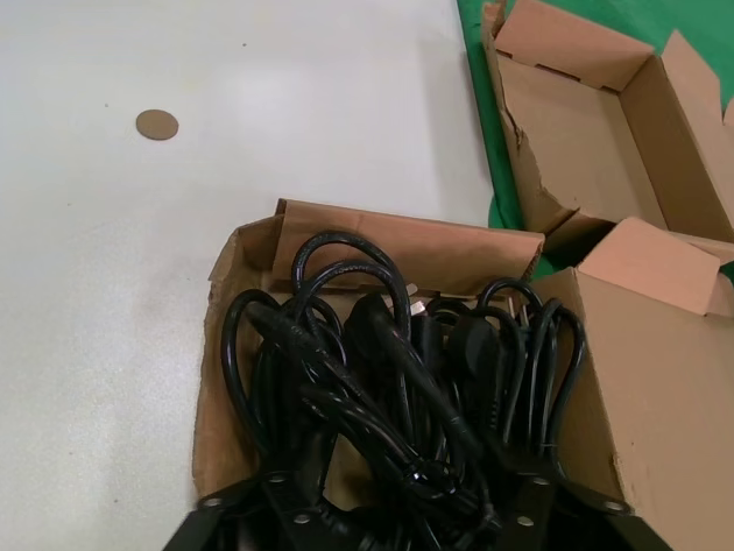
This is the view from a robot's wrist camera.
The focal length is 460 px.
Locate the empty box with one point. <587, 135>
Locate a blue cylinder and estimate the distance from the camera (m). No blue cylinder in view, so I can't say.
